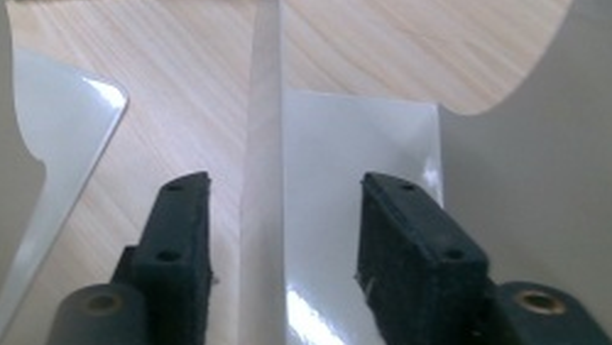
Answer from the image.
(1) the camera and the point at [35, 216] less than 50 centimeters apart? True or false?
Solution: True
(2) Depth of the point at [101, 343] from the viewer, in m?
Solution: Roughly 0.060 meters
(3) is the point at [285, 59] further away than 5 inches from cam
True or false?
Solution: True
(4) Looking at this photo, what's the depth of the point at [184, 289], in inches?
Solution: Roughly 2.9 inches
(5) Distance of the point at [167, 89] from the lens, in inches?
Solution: Roughly 10.1 inches
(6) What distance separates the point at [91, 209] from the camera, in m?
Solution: Roughly 0.227 meters
